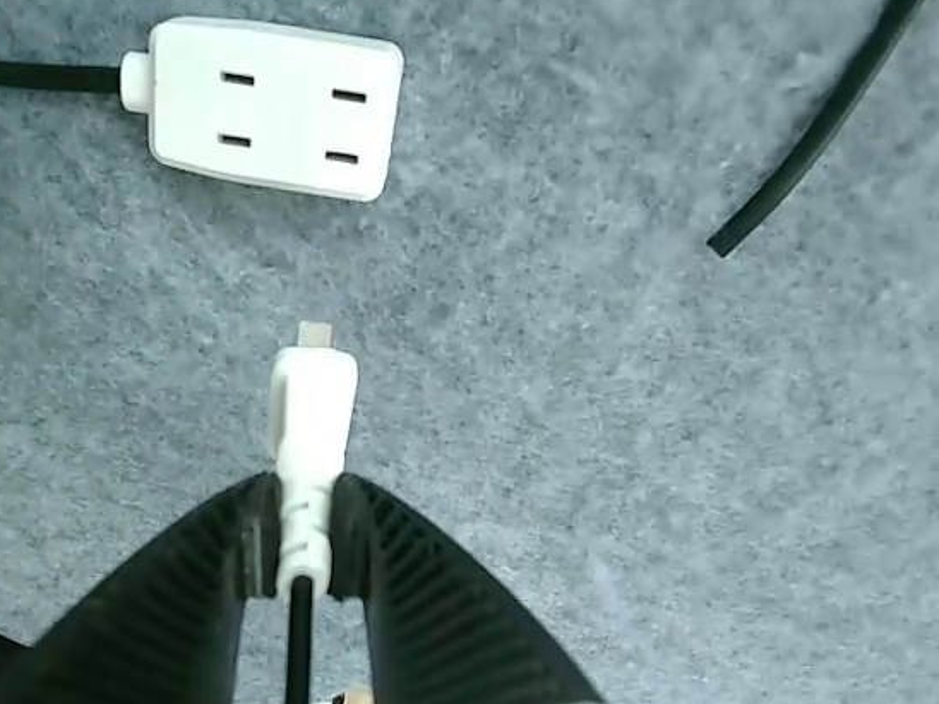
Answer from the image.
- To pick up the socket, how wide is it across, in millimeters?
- approximately 34 millimeters
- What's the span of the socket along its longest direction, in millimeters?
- approximately 61 millimeters
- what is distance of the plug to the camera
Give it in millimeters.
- approximately 134 millimeters
